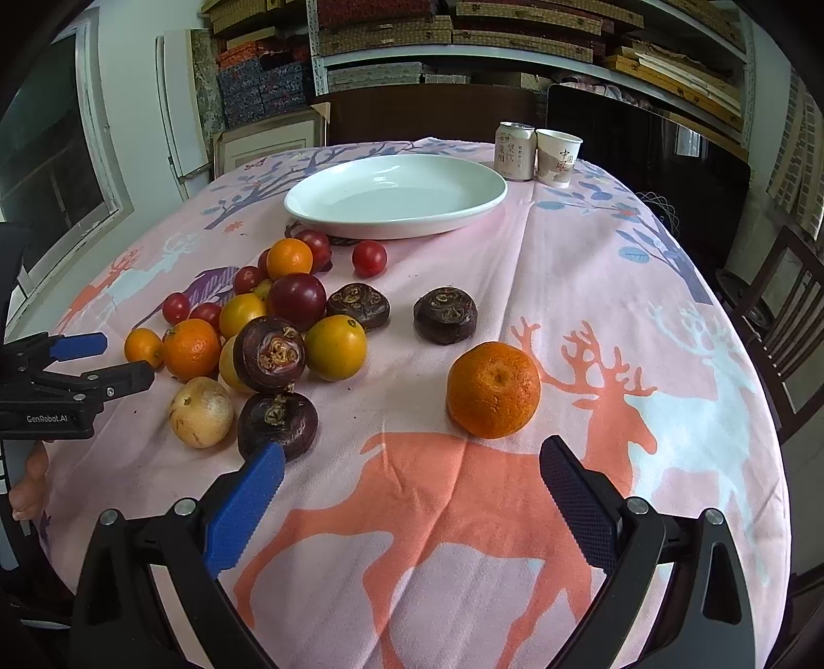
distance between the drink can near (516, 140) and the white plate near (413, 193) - 18.2 cm
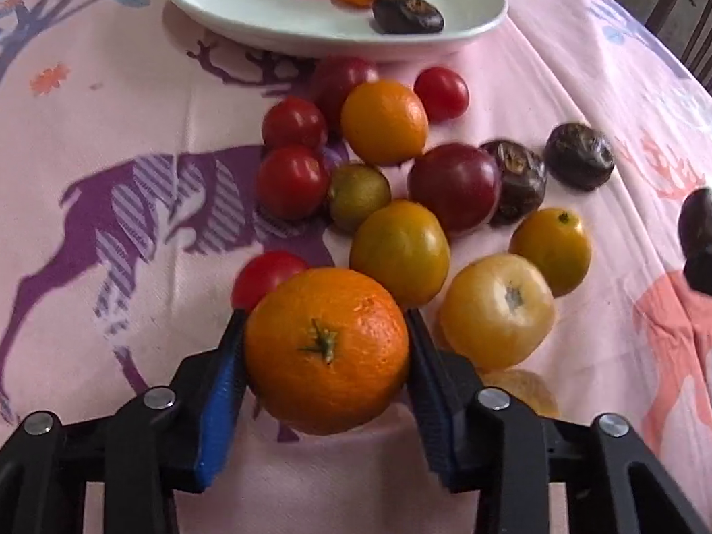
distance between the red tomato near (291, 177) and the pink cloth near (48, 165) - 13.6 cm
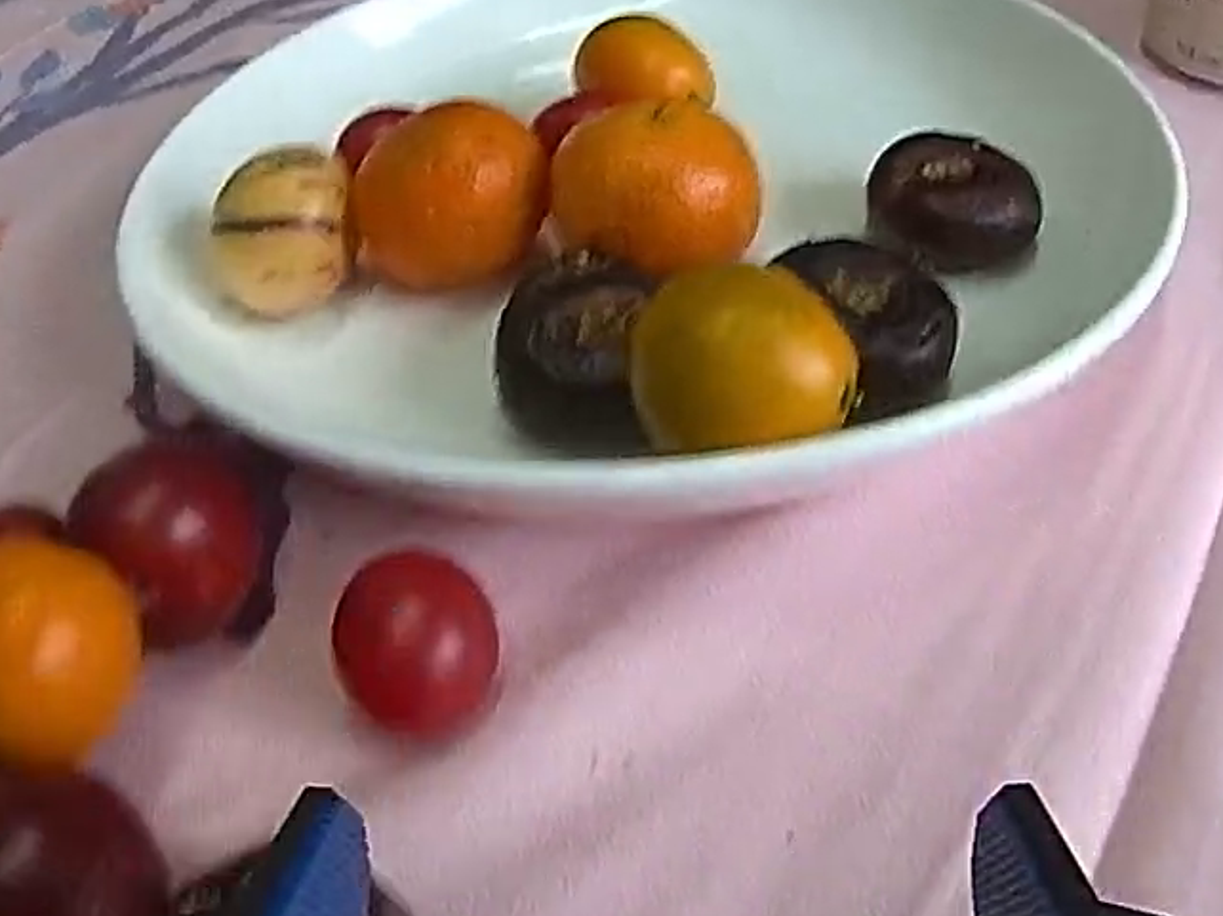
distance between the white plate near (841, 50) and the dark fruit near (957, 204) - 11.1 cm
